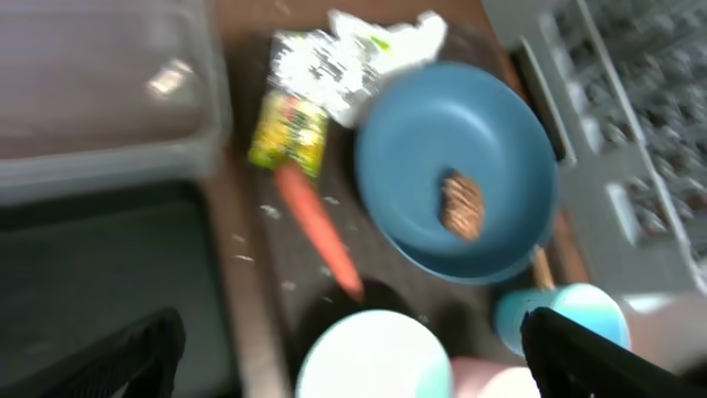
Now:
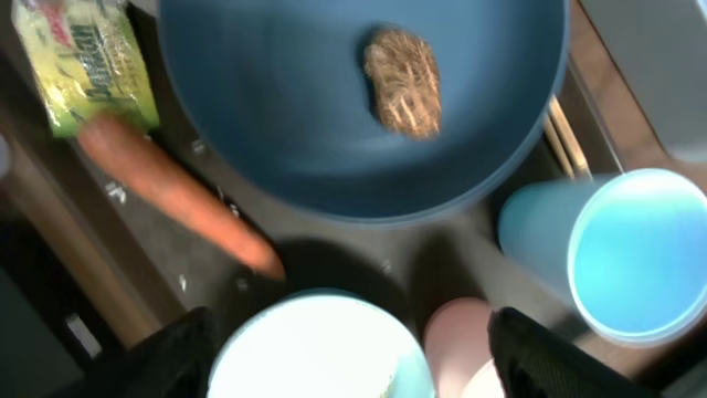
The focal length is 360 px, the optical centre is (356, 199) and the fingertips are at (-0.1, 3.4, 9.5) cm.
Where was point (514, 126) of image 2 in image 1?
[519, 250]
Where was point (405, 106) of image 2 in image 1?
[464, 217]
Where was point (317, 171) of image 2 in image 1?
[400, 238]
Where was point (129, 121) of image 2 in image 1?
[305, 171]
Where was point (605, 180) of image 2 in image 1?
[564, 287]
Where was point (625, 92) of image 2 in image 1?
[578, 259]
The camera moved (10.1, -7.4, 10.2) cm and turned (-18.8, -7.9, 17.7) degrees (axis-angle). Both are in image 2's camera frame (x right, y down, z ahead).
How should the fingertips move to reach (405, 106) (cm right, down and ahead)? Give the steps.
In image 1: (464, 217)
Lens distortion: small
With the camera's turn undone = (464, 217) rotated by (18.8, 7.9, -17.7) degrees = (509, 49)
Parallax in x = 509 − 405 = 104 px
Pixels from centre = 509 − 356 = 153 px
Depth = (focal length × move right − pixels from centre × move ahead) ÷ parallax = (360 × 10.1 − 153 × 10.2) ÷ 104 = (3636 − 1560.6) ÷ 104 = 2075.4 ÷ 104 = 20.0 cm
Right of the camera = (x − centre x) × depth ÷ focal length = (405 − 356) × 20.0 ÷ 360 = 2.7 cm
Down from the camera = (y − centre y) × depth ÷ focal length = (106 − 199) × 20.0 ÷ 360 = -5.2 cm
Offset = (right, down, depth) − fingertips = (2.7, -5.2, 20.0) − (-0.1, 3.4, 9.5) = (2.8, -8.6, 10.5) cm
Between the fingers? no
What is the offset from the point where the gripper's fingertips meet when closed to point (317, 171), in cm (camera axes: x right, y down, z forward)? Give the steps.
In image 1: (400, 238)
Lens distortion: small
With the camera's turn undone = (400, 238) rotated by (18.8, 7.9, -17.7) degrees = (445, 95)
Parallax in x = 445 − 317 = 128 px
Pixels from centre = 445 − 356 = 89 px
Depth = (focal length × move right − pixels from centre × move ahead) ÷ parallax = (360 × 10.1 − 89 × 10.2) ÷ 128 = (3636 − 907.8) ÷ 128 = 2728.2 ÷ 128 = 21.3 cm
Right of the camera = (x − centre x) × depth ÷ focal length = (317 − 356) × 21.3 ÷ 360 = -2.3 cm
Down from the camera = (y − centre y) × depth ÷ focal length = (171 − 199) × 21.3 ÷ 360 = -1.7 cm
Offset = (right, down, depth) − fingertips = (-2.3, -1.7, 21.3) − (-0.1, 3.4, 9.5) = (-2.2, -5.1, 11.8) cm
Between the fingers? no
